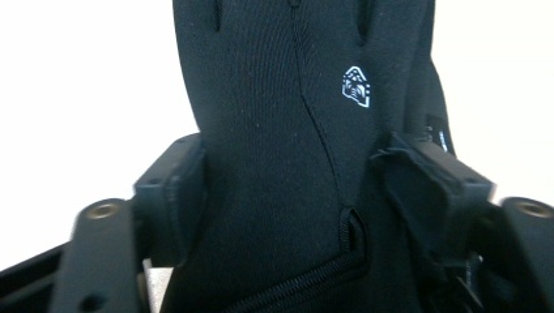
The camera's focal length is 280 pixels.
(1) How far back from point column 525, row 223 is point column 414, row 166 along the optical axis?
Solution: The extra depth of point column 414, row 166 over point column 525, row 223 is 2.1cm.
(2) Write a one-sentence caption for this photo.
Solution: A gripper's two dark jaws close in on a black fabric item with a zipper and a small white logo.
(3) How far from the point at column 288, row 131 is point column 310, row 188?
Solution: The estimated distance from the point at column 288, row 131 to point column 310, row 188 is 2.0cm.
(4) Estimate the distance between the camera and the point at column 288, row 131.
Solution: The range from the camera to the point at column 288, row 131 is 9.5cm.
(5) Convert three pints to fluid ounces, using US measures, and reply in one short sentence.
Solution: Three US pints equal 48 US fluid ounces.
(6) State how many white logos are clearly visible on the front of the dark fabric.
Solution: Just one
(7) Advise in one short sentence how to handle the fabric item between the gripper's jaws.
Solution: Grip a fold of the soft cloth gently and keep the jaws from snagging the zipper.
